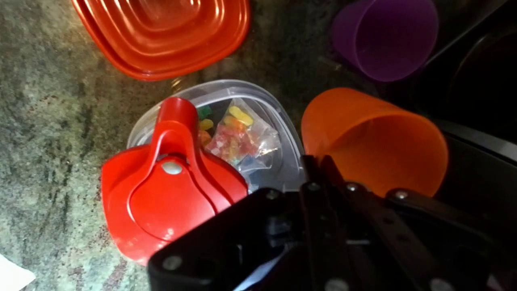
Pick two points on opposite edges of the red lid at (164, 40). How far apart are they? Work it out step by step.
Real size ≈ 14.2 cm
Edge pixels: (94, 40), (243, 40)
Apparent size = 243 - 94 = 149 px
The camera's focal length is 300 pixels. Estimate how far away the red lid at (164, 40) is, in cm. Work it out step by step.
Distance = focal length × real size / apparent size = 300 × 14.2 / 149 = 28.6 cm
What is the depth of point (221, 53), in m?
0.305
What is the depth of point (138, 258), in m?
0.316
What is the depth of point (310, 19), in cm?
31.9
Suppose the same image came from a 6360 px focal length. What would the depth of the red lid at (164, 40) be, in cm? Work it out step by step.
Distance = focal length × real size / apparent size = 6360 × 14.2 / 149 = 606.1 cm
